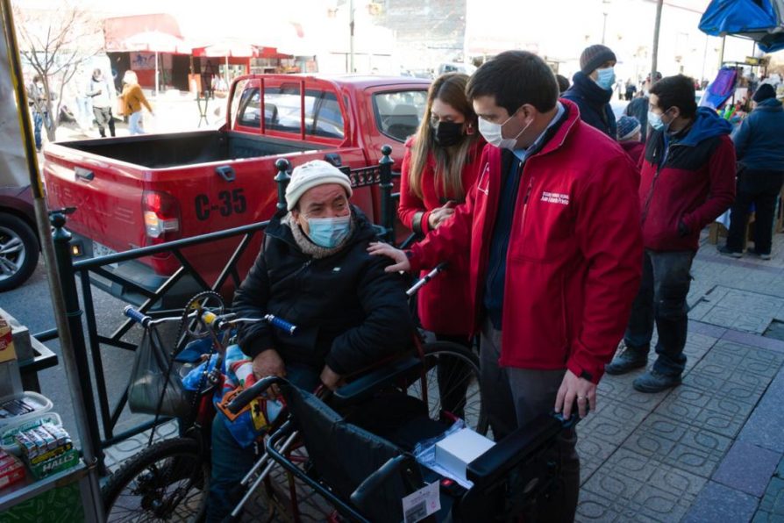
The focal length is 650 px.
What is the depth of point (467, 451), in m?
2.154
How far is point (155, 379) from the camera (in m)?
2.738
